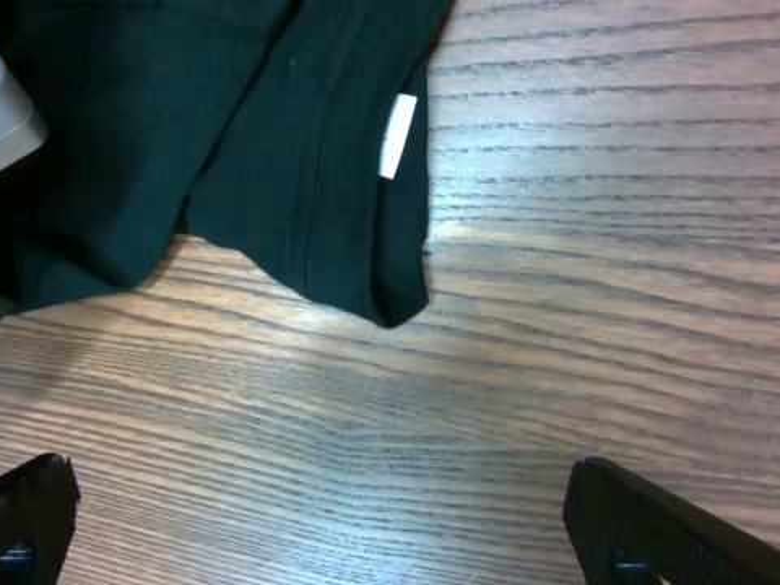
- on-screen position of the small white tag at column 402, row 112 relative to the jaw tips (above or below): Above
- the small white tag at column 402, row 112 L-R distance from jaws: Right by 27 mm
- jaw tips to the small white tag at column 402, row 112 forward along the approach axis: 114 mm
